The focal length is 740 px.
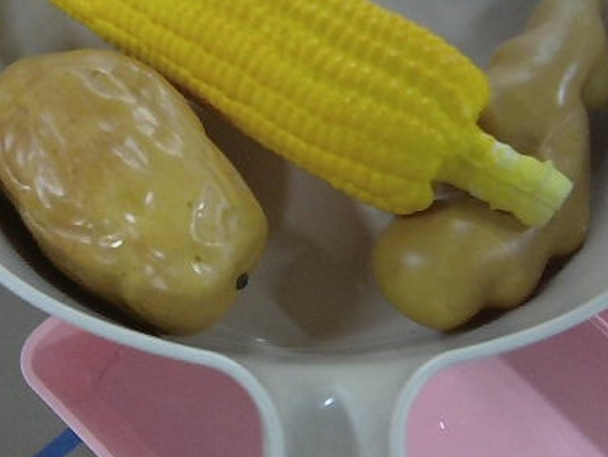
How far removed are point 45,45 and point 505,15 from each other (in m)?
0.15

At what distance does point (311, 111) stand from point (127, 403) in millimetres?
228

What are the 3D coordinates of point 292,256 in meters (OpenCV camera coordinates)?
(-0.003, 0.008, 0.220)

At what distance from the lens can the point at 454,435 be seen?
37.7 cm

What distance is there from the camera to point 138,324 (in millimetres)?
179

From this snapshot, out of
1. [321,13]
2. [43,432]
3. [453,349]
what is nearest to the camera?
[453,349]

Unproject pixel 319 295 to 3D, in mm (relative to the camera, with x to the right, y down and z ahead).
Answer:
(5, 20, 219)

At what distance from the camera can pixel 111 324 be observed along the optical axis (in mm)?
161

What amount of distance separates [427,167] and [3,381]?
267 mm

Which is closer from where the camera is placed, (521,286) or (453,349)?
(453,349)

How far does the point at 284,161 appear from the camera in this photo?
0.21 m

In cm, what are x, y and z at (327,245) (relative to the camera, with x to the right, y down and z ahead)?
(0.7, 0.5, 22.1)

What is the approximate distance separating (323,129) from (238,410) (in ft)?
0.72

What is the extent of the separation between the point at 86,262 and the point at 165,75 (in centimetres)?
5.8

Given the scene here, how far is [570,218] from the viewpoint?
0.20 metres

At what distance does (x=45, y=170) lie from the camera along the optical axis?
176 millimetres

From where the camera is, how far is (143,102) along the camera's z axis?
0.18 metres

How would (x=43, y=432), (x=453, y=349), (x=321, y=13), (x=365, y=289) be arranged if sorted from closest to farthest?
(x=453, y=349)
(x=321, y=13)
(x=365, y=289)
(x=43, y=432)

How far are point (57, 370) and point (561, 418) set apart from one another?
0.25 meters

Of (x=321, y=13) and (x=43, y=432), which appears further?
(x=43, y=432)

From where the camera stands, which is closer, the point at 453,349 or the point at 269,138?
the point at 453,349

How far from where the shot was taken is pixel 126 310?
176mm

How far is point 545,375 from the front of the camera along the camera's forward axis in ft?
1.28
